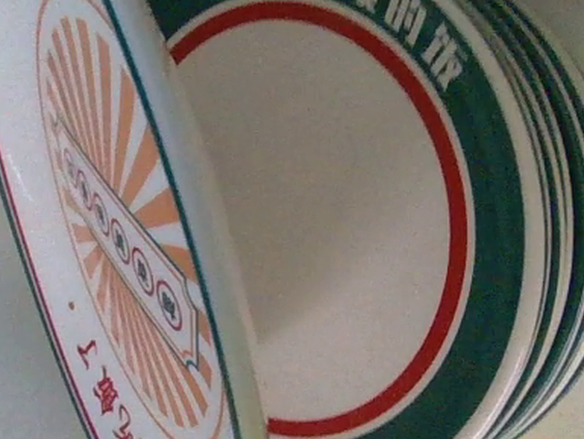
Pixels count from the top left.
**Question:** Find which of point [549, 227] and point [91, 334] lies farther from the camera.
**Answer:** Comparing point [549, 227] with point [91, 334], the object at greater depth is point [91, 334].

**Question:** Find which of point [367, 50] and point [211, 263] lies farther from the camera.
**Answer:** Comparing point [367, 50] with point [211, 263], the object at greater depth is point [367, 50].

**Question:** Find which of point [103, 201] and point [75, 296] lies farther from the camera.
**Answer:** Comparing point [103, 201] with point [75, 296], the object at greater depth is point [75, 296].

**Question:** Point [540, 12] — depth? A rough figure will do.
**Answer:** Point [540, 12] has a depth from the camera of 19 cm.

